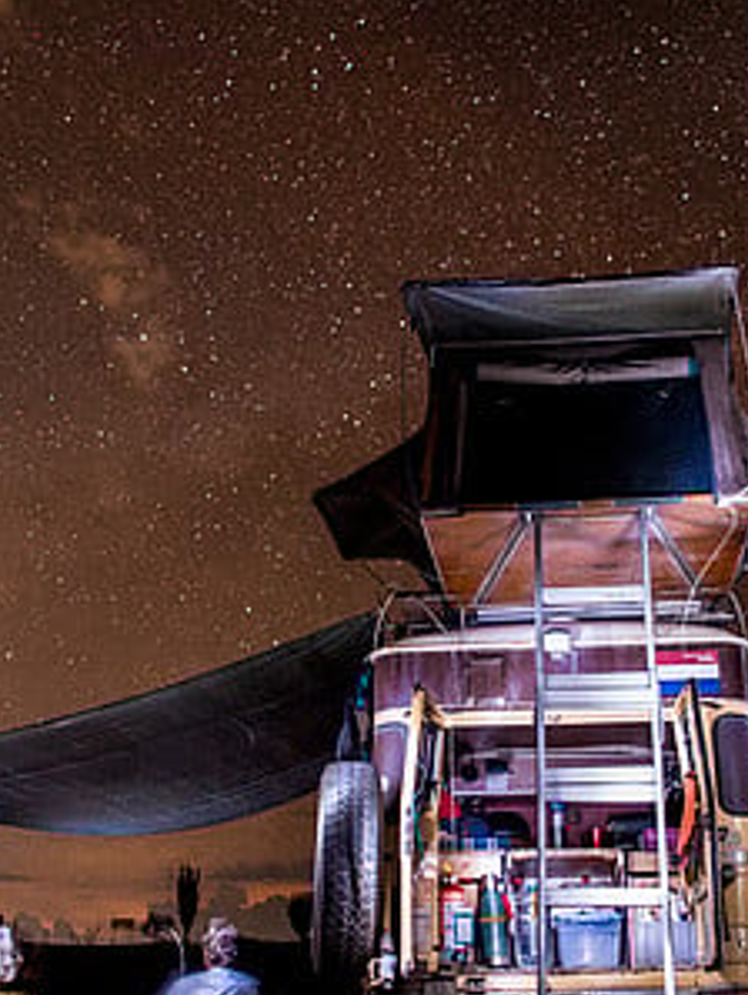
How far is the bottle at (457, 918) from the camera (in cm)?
656.6
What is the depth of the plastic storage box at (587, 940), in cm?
652.3
